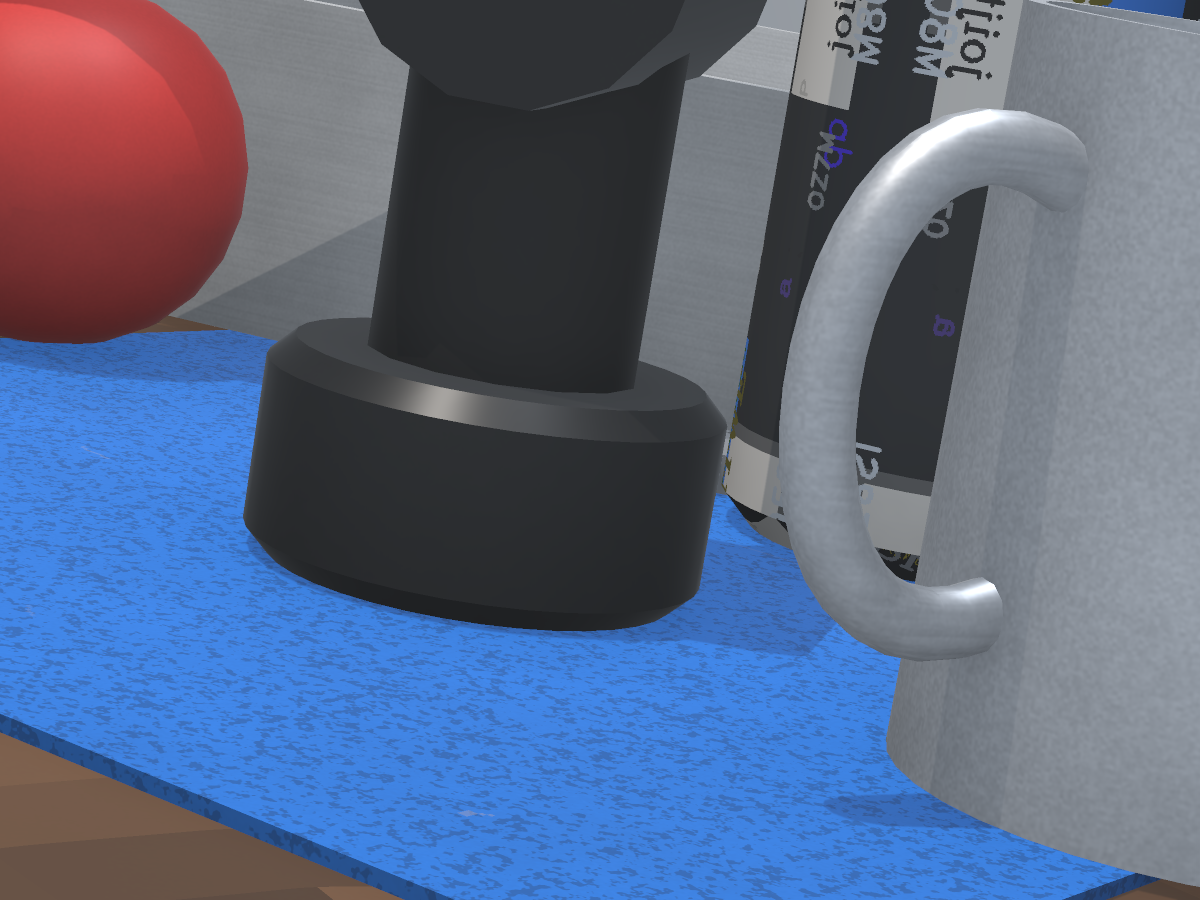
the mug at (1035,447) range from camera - 42 cm
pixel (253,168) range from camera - 71 cm
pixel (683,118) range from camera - 67 cm
